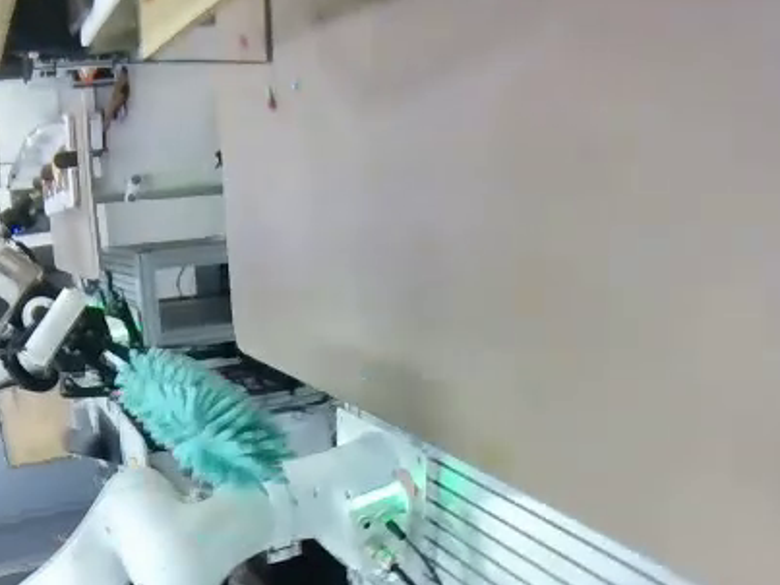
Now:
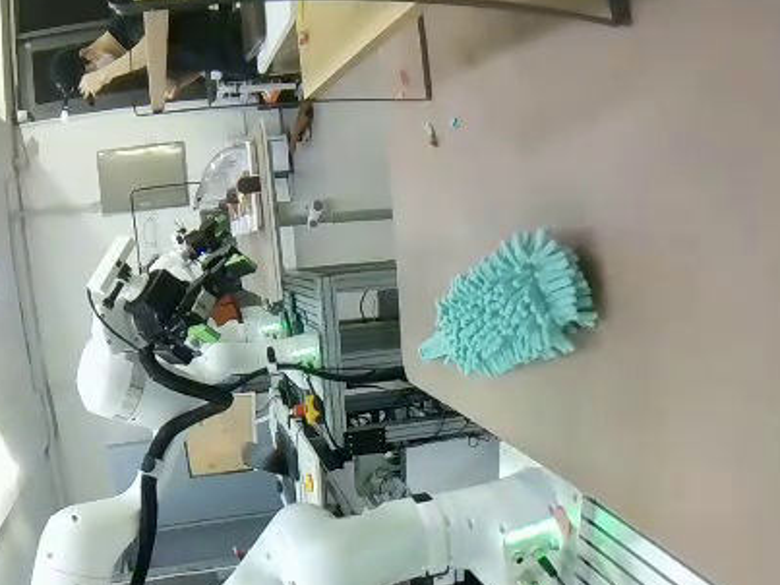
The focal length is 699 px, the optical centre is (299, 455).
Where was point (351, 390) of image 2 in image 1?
hidden
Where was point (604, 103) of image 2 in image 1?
[465, 61]
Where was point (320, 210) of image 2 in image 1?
[138, 184]
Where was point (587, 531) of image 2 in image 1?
[433, 492]
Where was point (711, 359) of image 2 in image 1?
[578, 309]
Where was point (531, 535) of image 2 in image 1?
[376, 500]
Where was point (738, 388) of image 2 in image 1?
[608, 337]
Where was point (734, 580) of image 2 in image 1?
[611, 525]
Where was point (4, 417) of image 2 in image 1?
out of view
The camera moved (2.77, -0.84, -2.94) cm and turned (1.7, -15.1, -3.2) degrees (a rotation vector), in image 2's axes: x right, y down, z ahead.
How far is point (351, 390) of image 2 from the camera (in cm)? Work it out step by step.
Same point in image 1: hidden, so can't triangulate
Estimated depth ~ 256.0 cm
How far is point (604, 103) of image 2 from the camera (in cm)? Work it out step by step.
Same point in image 1: (465, 61)
Lens distortion: too large to triangulate
Estimated depth ~ 46.1 cm
